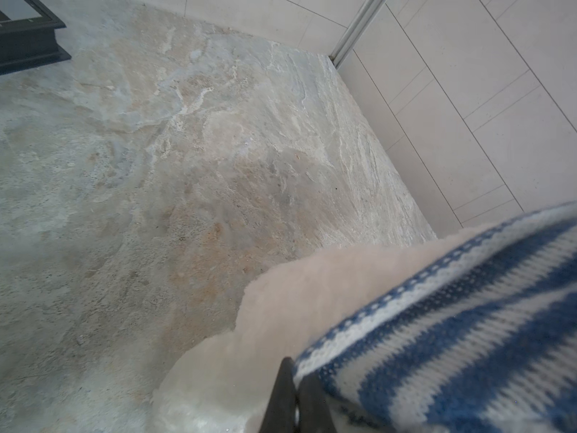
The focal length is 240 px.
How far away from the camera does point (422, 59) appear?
63.0cm

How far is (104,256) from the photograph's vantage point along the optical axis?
0.793 ft

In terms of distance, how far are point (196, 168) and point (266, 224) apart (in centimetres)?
11.9

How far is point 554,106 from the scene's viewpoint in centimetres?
48.2

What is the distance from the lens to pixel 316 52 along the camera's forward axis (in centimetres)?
71.4

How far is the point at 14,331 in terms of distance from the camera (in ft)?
0.625

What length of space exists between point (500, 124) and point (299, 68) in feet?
1.582

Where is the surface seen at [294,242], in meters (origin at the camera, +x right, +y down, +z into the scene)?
(0.010, 0.039, 0.370)

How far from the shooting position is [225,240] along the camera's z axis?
31.4 centimetres

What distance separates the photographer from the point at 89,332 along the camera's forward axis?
21.1cm

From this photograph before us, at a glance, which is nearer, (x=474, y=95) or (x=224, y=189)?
(x=224, y=189)

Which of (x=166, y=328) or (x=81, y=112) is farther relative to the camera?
(x=81, y=112)

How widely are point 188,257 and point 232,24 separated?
0.510 m

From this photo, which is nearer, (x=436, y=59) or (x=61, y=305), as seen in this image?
(x=61, y=305)

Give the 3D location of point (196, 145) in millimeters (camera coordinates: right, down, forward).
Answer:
(-131, -94, 356)

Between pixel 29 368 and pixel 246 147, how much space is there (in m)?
0.333

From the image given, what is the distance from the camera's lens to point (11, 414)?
17.0cm

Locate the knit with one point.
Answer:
(487,318)
